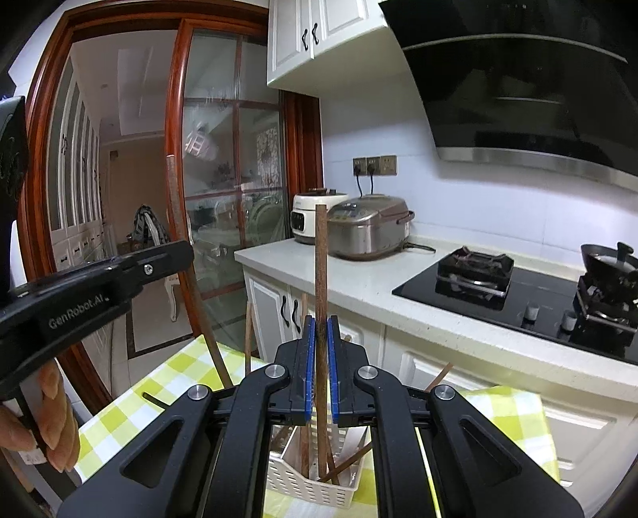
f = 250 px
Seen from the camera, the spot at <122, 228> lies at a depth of 373.5cm.
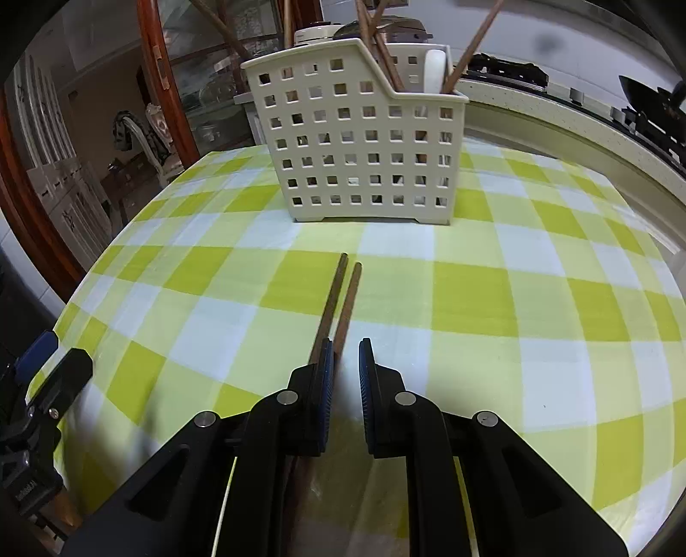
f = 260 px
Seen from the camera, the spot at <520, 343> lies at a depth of 13.1cm.
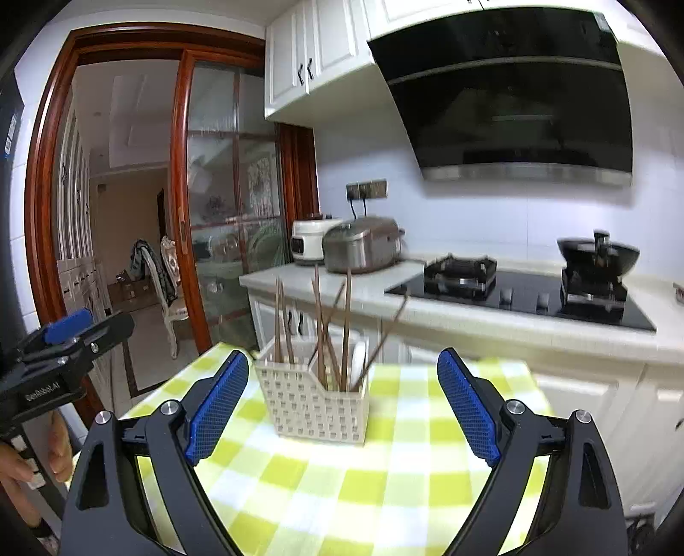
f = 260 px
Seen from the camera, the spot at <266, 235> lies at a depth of 152.4cm.
